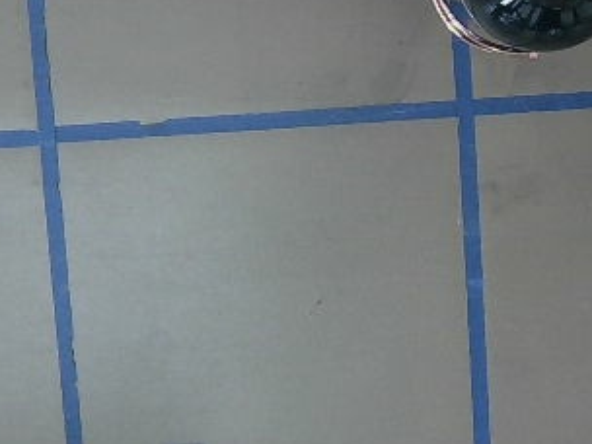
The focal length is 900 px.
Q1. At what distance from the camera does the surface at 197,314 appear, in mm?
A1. 551 mm

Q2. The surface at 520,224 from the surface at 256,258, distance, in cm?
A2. 15.6 cm

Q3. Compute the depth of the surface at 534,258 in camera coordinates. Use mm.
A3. 517 mm

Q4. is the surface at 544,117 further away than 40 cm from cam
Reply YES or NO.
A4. YES

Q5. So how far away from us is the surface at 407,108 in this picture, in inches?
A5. 20.1 in

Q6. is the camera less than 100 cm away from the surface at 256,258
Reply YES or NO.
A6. YES

